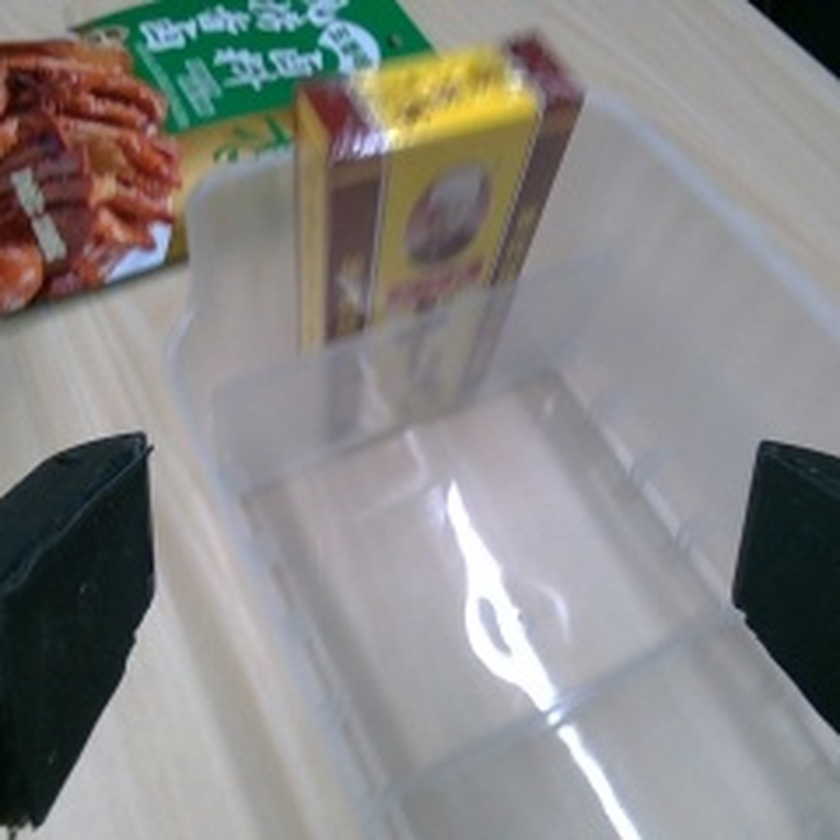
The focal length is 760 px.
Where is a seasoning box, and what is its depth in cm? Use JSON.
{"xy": [435, 134], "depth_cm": 15.2}
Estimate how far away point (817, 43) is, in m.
1.173
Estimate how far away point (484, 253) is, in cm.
19.5
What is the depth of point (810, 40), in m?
1.180
